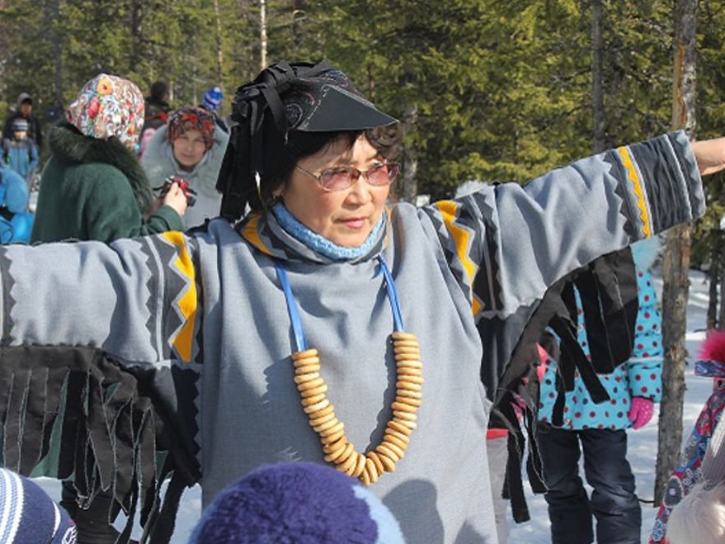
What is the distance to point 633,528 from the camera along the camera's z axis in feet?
14.6

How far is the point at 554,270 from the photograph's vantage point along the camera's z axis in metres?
2.24

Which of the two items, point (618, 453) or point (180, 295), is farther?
point (618, 453)

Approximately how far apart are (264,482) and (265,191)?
100cm

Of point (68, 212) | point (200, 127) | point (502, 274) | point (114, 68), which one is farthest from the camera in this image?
point (114, 68)

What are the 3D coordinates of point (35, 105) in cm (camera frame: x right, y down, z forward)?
(-1062, -542, 3068)

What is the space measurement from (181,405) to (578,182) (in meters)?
1.05

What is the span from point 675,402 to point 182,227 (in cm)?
357

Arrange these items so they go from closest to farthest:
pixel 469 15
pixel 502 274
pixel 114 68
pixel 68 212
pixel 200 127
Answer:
pixel 502 274 < pixel 68 212 < pixel 200 127 < pixel 469 15 < pixel 114 68

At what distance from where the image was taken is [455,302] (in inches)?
86.4

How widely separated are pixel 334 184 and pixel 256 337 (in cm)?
38

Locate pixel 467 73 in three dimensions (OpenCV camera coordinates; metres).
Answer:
(1.39, -2.62, 12.64)

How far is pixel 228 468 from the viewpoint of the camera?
2064 mm

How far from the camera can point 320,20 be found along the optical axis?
1693 cm

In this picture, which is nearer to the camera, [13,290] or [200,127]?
[13,290]

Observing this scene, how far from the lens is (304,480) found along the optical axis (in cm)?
132

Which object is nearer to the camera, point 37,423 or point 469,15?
point 37,423

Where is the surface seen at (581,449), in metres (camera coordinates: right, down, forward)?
(1.12, 0.90, 4.89)

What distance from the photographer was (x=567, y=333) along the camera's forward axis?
7.74 feet

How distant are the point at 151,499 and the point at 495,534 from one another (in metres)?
0.80

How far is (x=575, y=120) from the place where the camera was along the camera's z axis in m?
11.1

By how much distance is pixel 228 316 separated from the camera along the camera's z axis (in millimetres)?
2039

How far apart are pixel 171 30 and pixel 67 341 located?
2197 centimetres
